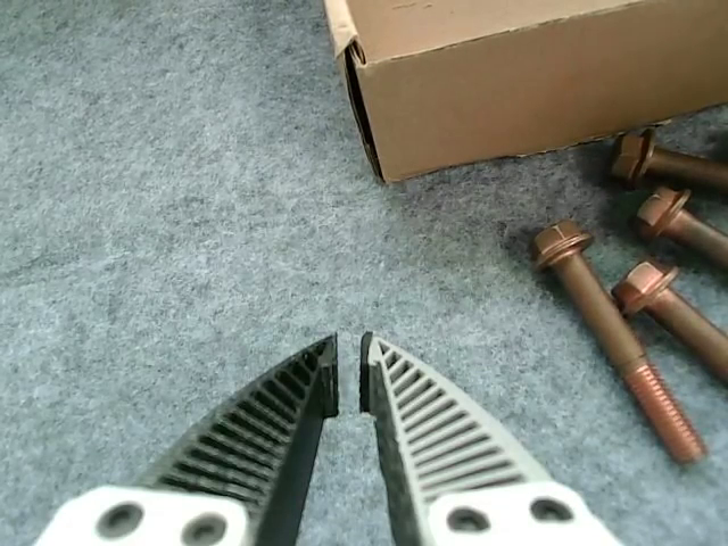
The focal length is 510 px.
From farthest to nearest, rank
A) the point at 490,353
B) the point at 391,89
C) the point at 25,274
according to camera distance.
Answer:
the point at 25,274 > the point at 490,353 > the point at 391,89

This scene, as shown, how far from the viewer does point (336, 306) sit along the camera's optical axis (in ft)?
0.569

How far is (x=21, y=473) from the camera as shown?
0.561 ft

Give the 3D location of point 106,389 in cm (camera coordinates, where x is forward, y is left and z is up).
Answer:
(17.7, 8.9, -4.0)

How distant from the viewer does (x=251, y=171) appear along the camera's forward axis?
0.201 meters

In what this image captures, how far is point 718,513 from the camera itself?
133 millimetres

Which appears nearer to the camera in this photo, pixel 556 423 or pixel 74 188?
pixel 556 423

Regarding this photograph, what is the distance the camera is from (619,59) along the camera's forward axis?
0.462ft

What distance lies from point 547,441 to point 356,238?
0.292ft

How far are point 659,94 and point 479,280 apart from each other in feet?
0.259

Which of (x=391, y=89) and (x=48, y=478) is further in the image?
(x=48, y=478)

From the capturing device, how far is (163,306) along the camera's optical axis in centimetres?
18.5

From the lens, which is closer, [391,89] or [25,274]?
[391,89]

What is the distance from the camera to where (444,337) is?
6.42 inches

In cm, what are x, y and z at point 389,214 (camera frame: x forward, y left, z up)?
(18.3, -0.9, 2.1)

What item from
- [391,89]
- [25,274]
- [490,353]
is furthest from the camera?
[25,274]

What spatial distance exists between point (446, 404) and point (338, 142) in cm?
12.7

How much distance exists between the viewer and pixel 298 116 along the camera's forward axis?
20.7 cm

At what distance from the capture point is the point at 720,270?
6.10 inches

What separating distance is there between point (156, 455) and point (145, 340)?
4.0 centimetres

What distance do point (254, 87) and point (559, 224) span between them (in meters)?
0.137

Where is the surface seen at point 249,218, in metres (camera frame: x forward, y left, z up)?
(0.193, 0.043, 0.020)

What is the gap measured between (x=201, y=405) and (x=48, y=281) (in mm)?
84
